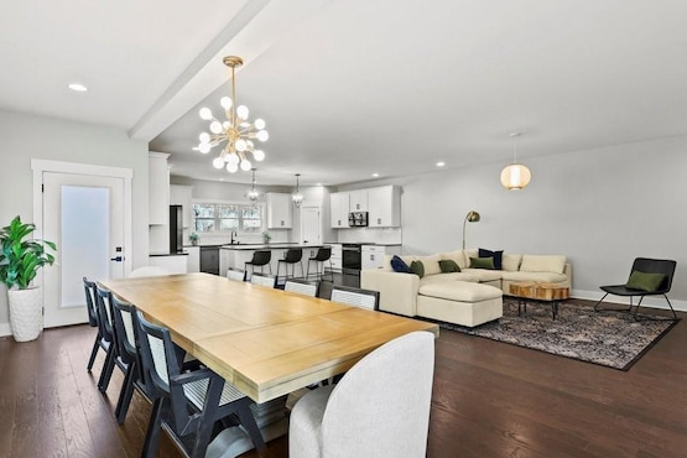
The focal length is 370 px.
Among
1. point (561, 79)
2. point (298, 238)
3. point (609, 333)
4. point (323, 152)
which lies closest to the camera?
point (561, 79)

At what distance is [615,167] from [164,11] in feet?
22.5

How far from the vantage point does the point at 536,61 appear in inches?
122

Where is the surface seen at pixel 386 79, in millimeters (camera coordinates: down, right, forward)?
(-1366, 390, 3429)

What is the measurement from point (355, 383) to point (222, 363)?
1.79 feet

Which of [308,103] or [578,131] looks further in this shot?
[578,131]

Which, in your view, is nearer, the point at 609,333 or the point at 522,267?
the point at 609,333

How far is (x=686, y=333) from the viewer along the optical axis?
176 inches

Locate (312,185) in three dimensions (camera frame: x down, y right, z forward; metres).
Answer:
(-1.26, -0.91, 10.68)

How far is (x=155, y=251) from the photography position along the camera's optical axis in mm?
5750

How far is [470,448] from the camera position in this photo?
211cm

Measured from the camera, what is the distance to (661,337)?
4.31m

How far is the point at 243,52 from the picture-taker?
259 cm

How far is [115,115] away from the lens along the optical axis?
427 cm

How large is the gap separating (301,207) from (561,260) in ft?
21.6

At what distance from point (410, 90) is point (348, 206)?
22.1 ft

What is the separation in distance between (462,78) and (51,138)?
15.4 ft

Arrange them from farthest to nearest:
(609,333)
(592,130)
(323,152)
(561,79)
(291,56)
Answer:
1. (323,152)
2. (592,130)
3. (609,333)
4. (561,79)
5. (291,56)

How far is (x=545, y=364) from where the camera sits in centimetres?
344

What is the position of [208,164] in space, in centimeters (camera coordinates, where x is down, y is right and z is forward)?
(-131, -272, 738)

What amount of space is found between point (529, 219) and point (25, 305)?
7.81 m

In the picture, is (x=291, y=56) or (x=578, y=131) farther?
(x=578, y=131)

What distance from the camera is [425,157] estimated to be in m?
7.03
